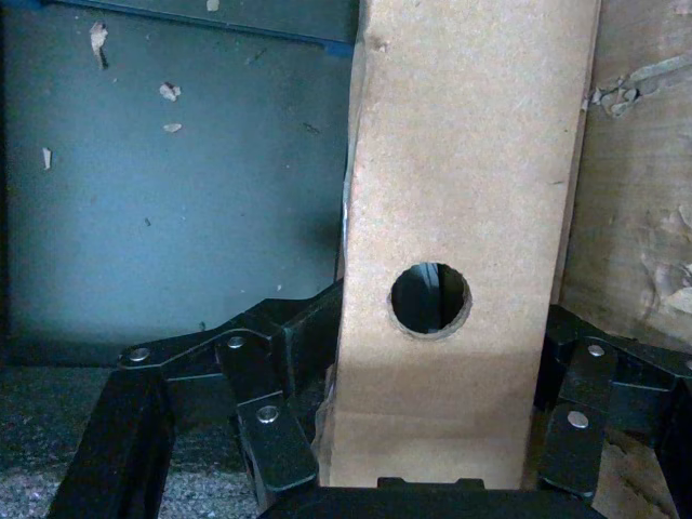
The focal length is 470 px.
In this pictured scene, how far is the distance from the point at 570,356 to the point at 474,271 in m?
0.032

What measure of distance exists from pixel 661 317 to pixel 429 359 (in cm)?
6.1

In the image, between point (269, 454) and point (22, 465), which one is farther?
point (22, 465)

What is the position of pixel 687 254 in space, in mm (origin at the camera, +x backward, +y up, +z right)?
(-109, 1, 83)

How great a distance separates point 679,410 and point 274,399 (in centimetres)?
8.5

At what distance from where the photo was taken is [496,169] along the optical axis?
0.111 meters

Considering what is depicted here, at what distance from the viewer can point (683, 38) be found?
11.7 cm

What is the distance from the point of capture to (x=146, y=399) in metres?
0.094

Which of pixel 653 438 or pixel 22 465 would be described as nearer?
pixel 653 438

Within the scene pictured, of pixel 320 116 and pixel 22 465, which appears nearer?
pixel 22 465

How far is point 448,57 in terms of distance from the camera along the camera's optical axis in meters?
0.109

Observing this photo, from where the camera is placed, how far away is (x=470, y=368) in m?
0.116

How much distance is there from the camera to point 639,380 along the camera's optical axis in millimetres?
101

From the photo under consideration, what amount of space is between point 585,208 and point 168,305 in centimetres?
21.3

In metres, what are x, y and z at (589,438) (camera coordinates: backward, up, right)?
(-0.081, -0.032, 0.044)

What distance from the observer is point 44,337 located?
0.260 metres

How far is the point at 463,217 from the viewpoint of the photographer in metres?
0.113

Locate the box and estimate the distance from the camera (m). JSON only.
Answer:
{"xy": [457, 162], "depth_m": 0.111}
